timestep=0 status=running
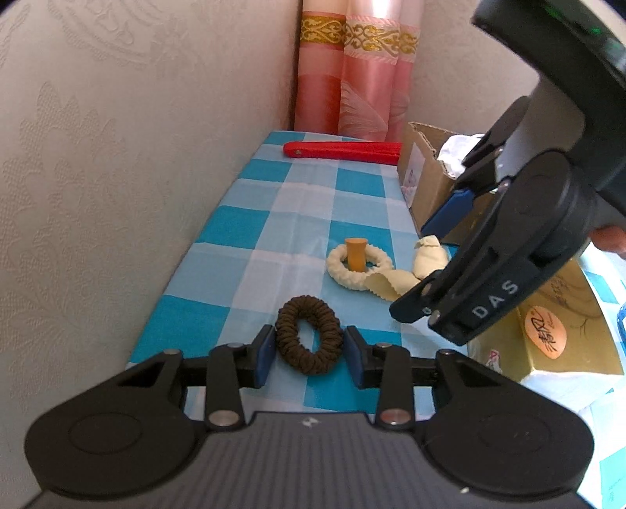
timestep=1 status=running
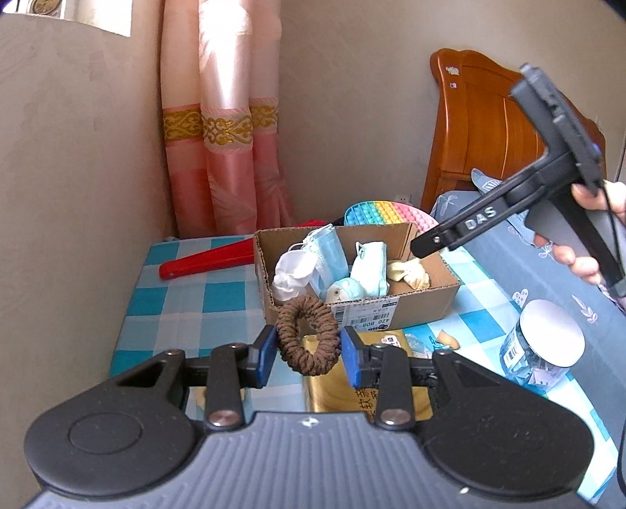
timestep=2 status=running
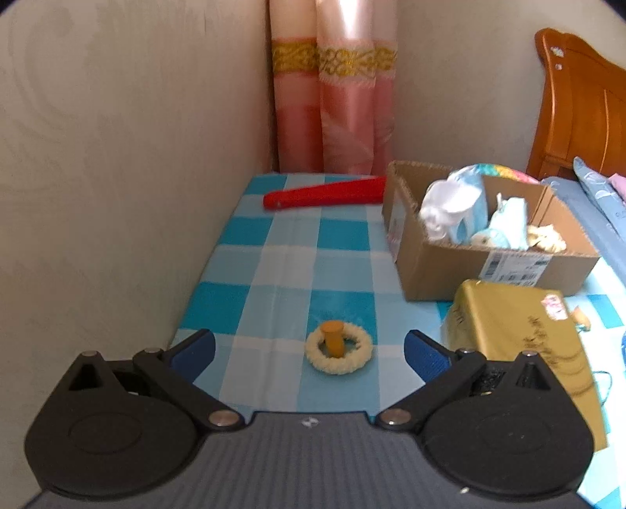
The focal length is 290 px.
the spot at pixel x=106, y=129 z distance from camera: 12.4 cm.
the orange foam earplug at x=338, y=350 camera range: 19.6 cm.
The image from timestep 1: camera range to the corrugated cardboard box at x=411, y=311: 31.8 cm.
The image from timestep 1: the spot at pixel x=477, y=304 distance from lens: 37.7 cm.
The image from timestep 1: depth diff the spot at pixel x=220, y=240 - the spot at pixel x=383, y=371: 39.1 cm.
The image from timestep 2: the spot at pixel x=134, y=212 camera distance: 16.6 cm.
